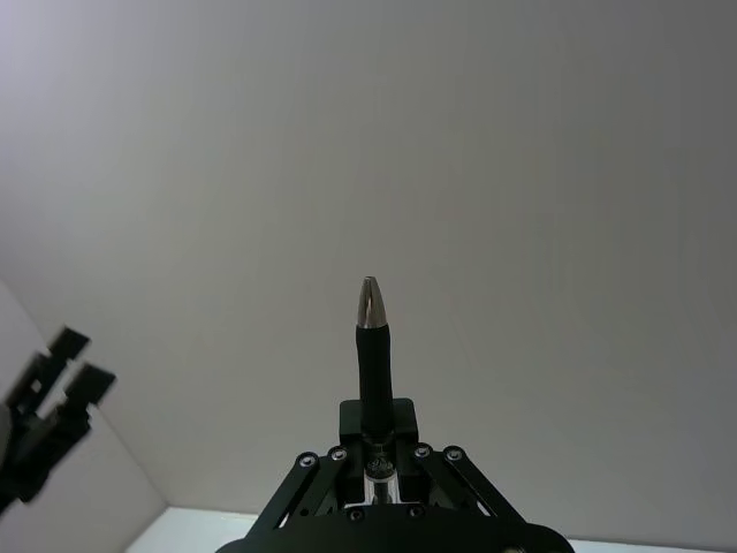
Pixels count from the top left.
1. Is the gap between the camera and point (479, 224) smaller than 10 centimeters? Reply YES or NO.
NO
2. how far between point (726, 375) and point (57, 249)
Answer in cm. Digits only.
71.5
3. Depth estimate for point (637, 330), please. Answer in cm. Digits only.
28.0
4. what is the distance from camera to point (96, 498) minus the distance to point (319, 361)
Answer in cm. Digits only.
32.9
